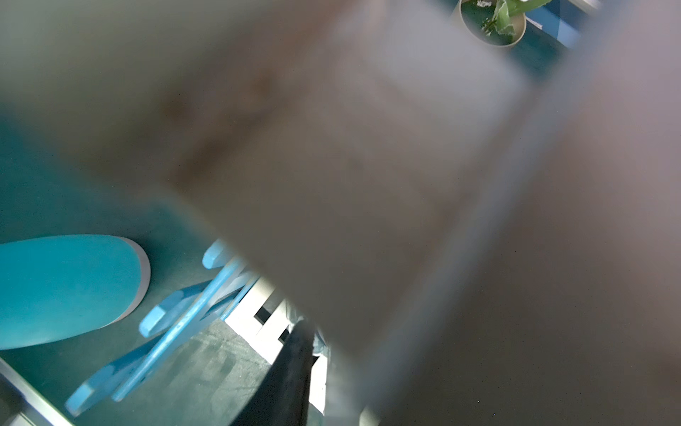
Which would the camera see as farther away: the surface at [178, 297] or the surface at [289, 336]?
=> the surface at [178, 297]
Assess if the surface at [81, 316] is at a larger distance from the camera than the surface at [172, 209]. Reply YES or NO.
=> NO
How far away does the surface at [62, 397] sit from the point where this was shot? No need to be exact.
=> approximately 23cm
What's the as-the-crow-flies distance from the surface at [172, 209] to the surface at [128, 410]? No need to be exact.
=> approximately 19cm
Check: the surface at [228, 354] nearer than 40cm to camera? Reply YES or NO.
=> YES
